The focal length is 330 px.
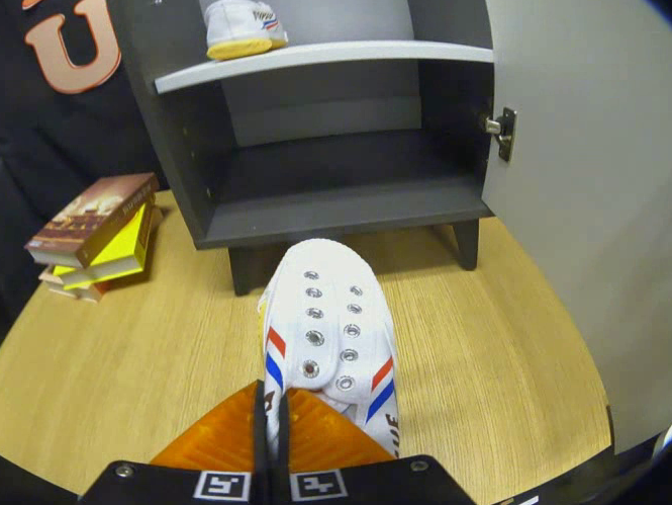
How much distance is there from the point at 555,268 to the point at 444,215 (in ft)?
0.50

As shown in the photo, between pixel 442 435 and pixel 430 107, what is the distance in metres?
0.55

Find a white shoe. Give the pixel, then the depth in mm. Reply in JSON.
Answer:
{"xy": [332, 325], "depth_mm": 157}

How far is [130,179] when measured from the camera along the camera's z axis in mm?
552

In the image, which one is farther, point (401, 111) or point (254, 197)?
point (401, 111)

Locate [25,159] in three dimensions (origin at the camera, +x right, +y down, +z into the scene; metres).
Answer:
(-0.830, -0.299, 0.570)

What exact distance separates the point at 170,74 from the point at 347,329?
328 mm

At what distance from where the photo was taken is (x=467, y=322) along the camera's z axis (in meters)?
0.39

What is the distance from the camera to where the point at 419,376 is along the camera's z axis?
0.34 m

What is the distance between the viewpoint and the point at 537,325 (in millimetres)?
372

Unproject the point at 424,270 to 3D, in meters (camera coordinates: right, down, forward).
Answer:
(0.130, 0.030, 0.469)

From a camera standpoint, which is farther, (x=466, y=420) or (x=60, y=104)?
(x=60, y=104)

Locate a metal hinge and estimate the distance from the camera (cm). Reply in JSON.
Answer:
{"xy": [502, 131], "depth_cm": 27.9}

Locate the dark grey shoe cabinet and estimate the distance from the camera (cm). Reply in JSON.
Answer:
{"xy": [314, 203], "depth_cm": 39.7}

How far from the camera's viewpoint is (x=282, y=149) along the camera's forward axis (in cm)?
54.5

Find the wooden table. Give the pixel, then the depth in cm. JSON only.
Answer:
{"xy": [102, 375], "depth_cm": 33.3}

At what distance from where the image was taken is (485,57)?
0.796 ft

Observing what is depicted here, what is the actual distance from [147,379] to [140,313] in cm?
13.2

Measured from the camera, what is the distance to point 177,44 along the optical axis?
0.28 metres

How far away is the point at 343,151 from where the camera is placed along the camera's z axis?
1.706 ft

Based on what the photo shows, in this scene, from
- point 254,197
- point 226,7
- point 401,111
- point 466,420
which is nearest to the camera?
point 226,7

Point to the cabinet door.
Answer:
[607,173]
